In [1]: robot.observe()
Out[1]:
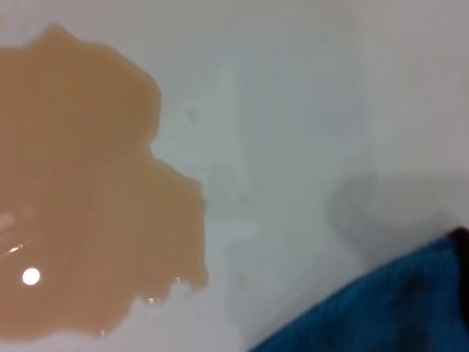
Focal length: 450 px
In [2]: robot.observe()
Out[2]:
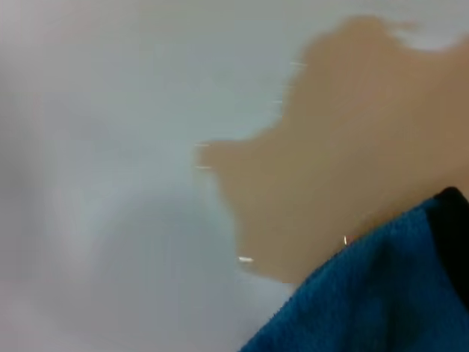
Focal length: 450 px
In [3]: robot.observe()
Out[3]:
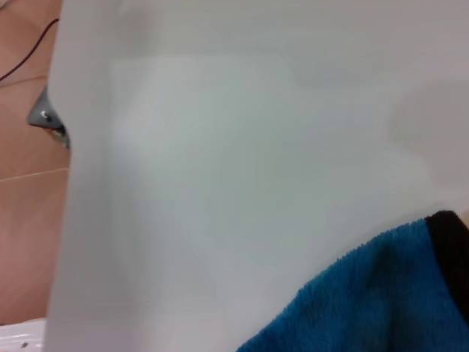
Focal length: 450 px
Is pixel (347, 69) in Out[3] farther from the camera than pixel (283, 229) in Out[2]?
yes
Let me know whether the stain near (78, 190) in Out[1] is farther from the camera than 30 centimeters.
no
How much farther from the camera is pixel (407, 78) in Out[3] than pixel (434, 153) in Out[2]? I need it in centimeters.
3.8
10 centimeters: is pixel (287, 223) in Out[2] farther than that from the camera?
yes
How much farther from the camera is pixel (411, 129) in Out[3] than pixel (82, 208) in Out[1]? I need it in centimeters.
2.8
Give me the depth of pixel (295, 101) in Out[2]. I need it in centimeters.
19.8
